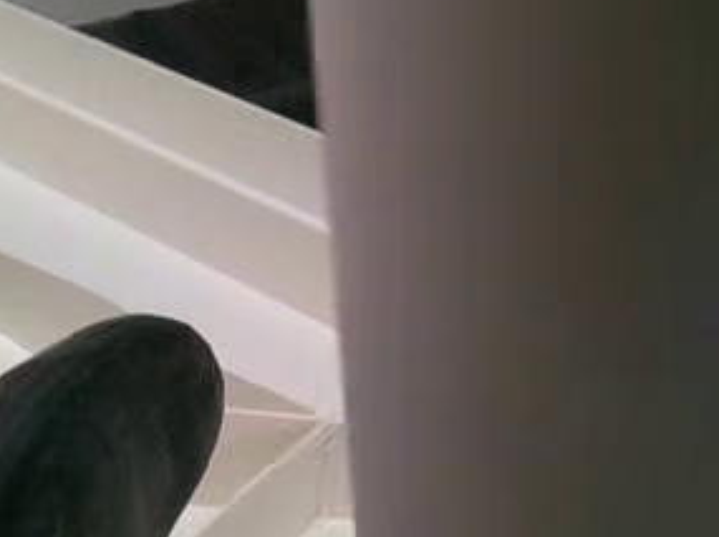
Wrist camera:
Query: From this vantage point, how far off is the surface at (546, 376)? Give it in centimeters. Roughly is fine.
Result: approx. 5 centimeters
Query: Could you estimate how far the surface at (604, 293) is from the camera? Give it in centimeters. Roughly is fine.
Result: approx. 5 centimeters
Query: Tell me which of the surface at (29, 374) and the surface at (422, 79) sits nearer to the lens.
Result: the surface at (422, 79)
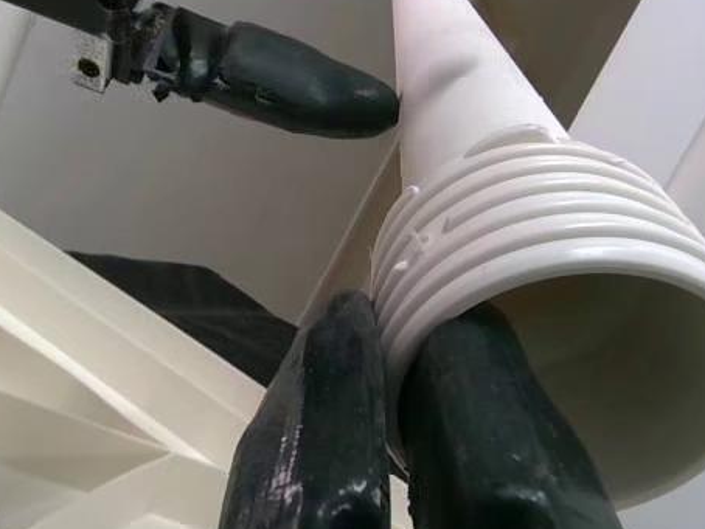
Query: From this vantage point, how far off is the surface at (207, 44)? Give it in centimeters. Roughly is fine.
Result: approx. 16 centimeters
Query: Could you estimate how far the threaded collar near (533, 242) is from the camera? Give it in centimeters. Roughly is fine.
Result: approx. 7 centimeters
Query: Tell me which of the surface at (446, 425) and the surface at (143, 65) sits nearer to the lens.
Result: the surface at (446, 425)
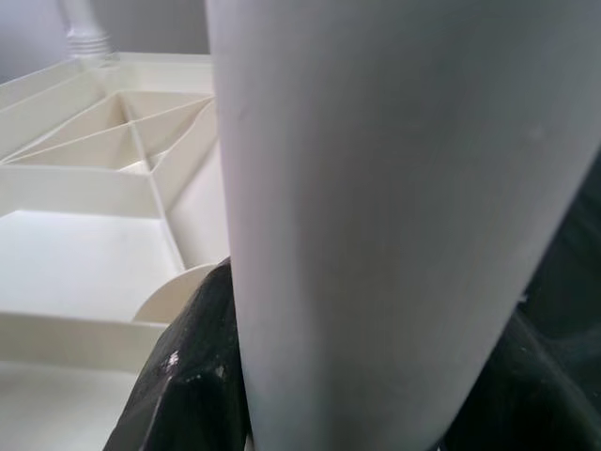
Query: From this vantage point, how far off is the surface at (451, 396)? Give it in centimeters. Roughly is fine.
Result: approx. 6 centimeters
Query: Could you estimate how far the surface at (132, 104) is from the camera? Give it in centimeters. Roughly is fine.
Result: approx. 42 centimeters
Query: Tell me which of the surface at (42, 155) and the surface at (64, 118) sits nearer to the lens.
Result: the surface at (42, 155)
